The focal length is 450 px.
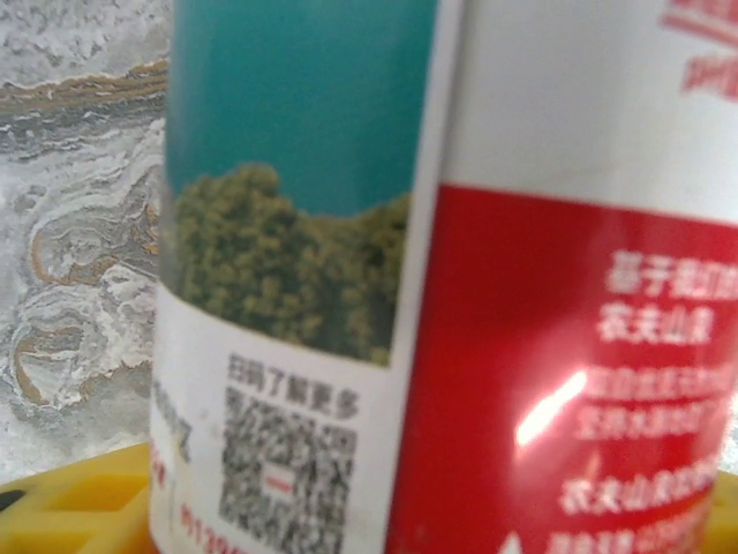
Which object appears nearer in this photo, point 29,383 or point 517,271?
point 517,271

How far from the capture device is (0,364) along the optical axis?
9.6cm

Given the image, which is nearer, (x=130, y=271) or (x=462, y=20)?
(x=462, y=20)

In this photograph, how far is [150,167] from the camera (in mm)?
88

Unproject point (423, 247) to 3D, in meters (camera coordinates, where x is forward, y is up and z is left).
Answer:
(0.043, 0.003, -0.005)

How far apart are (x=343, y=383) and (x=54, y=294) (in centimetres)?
8.0

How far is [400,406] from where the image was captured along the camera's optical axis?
1.71 inches

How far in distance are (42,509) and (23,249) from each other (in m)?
0.056

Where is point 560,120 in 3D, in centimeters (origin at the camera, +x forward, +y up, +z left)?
(4.1, 1.4, -1.7)

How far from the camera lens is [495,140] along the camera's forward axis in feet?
0.137

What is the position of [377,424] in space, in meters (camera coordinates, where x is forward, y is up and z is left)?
(0.044, -0.014, 0.000)

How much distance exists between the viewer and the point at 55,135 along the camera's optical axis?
0.286 feet

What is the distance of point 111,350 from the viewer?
0.309 ft

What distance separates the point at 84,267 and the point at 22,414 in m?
0.037

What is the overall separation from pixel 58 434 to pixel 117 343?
0.026 m

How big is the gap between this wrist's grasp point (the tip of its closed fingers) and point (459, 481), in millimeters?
53

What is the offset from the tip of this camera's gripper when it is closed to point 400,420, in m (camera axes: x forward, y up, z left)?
(-0.049, 0.021, -0.001)

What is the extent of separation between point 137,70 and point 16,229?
0.041m

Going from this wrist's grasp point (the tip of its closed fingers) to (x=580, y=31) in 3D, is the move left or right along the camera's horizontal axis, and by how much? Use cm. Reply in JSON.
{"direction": "right", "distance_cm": 1.7}

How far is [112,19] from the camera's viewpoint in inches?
3.28

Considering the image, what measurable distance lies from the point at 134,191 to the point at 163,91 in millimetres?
20

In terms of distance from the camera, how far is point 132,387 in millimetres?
95

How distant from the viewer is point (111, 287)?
0.092 meters
